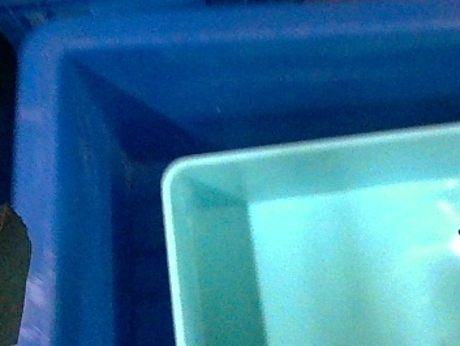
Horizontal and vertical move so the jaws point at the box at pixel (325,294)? Approximately 3 inches right and 8 inches down.
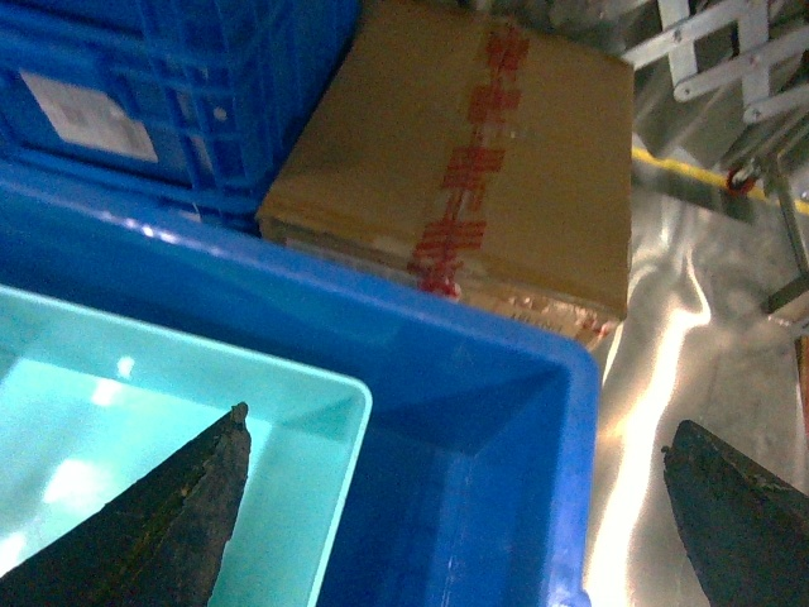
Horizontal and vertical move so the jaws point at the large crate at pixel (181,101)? Approximately 8 inches left and 1 inch up.
